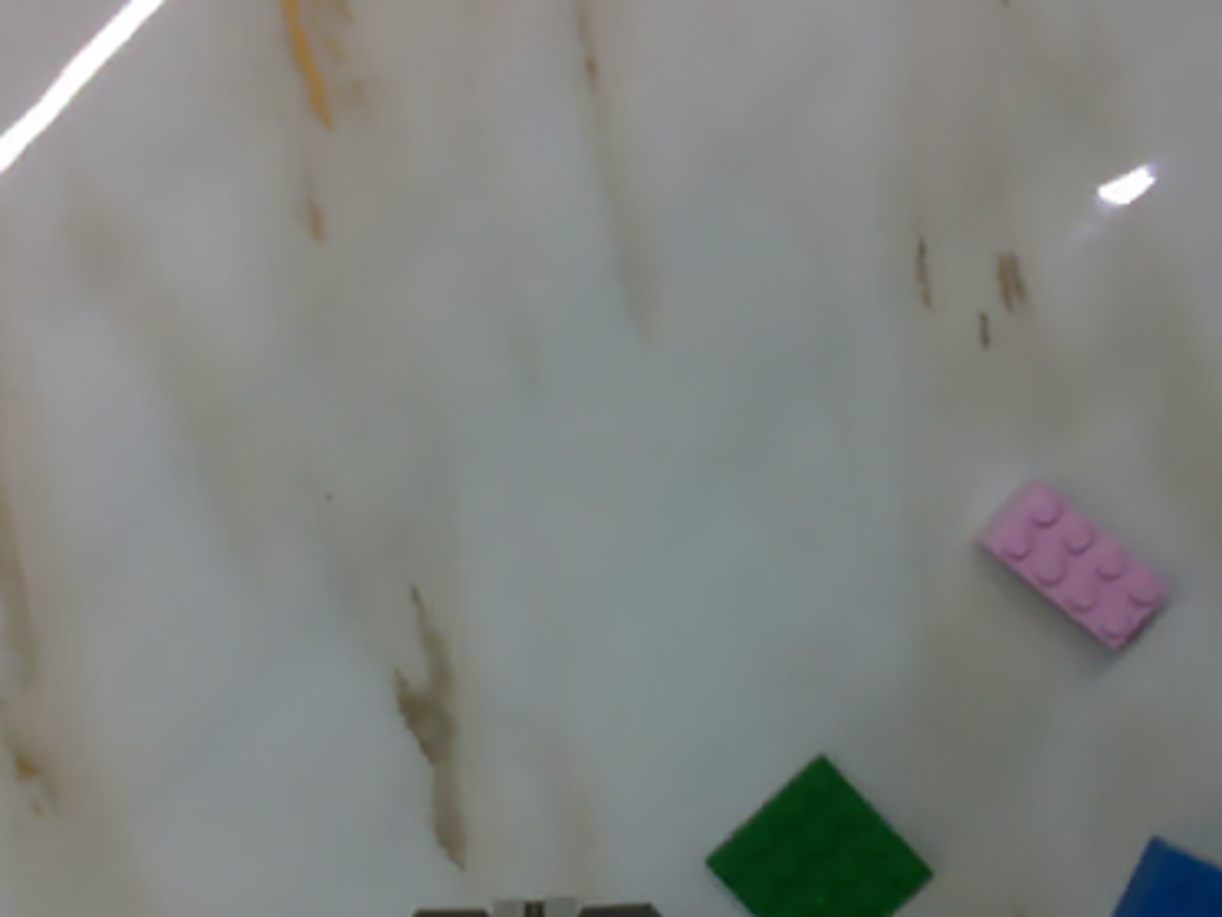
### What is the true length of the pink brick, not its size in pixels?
roughly 1.4 inches

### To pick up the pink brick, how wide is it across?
roughly 0.6 inches

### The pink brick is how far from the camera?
roughly 11.2 inches

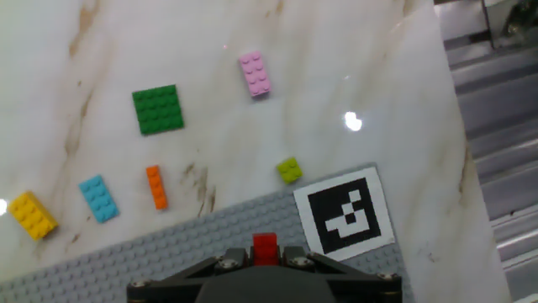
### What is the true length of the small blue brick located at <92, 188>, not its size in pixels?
roughly 1.3 inches

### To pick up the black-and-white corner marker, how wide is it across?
roughly 2.8 inches

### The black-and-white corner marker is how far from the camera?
roughly 12.2 inches

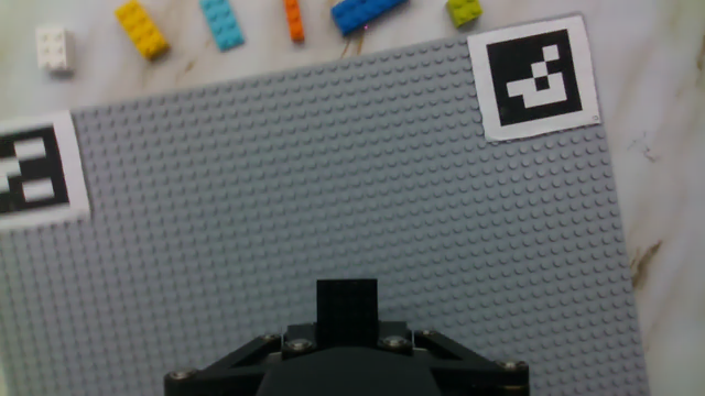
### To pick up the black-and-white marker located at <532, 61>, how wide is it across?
roughly 2.8 inches

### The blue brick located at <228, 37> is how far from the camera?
roughly 11.7 inches

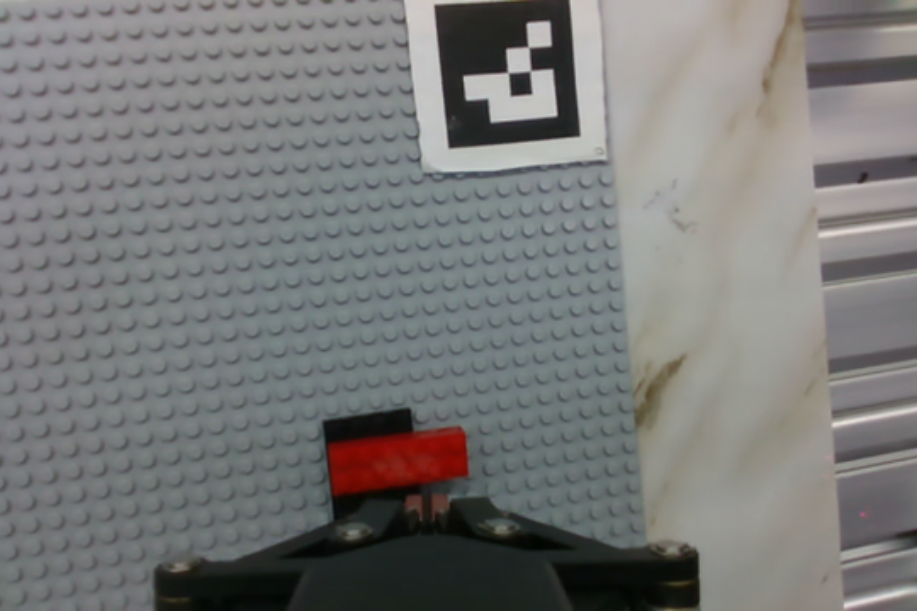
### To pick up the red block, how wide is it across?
roughly 0.7 inches

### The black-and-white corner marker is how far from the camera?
roughly 10.9 inches

